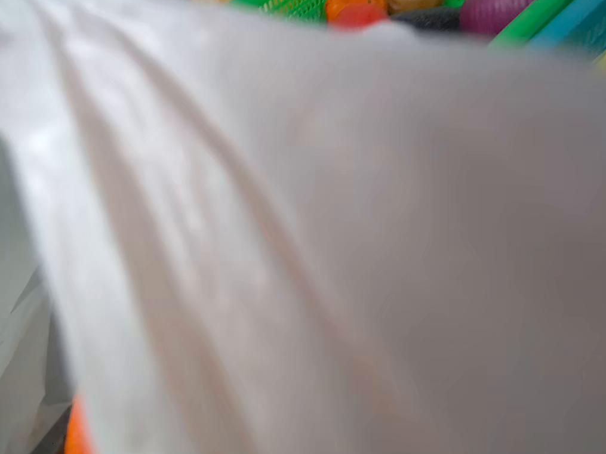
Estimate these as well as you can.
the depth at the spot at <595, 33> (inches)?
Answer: 11.4
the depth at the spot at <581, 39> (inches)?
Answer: 11.0
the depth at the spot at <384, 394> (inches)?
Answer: 3.1
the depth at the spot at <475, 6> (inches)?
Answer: 14.7
